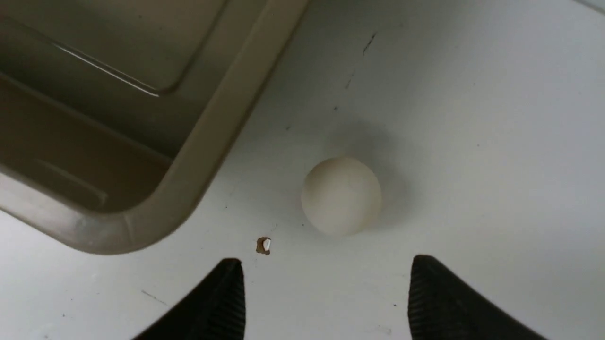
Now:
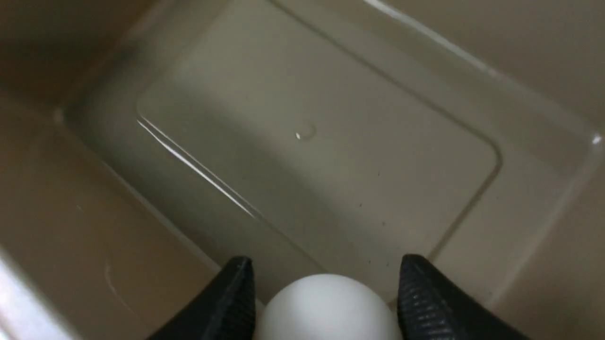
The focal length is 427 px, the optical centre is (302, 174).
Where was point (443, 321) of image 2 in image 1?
on the gripper
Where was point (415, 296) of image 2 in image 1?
on the gripper
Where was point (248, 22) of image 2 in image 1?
out of view
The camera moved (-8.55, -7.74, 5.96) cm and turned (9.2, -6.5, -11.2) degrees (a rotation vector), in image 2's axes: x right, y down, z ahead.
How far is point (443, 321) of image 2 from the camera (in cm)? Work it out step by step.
Match in image 1: it moves with the camera, so can't triangulate
Depth ≈ 8.2 cm
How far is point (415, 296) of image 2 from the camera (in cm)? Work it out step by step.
Match in image 1: it moves with the camera, so can't triangulate
Depth ≈ 9.7 cm
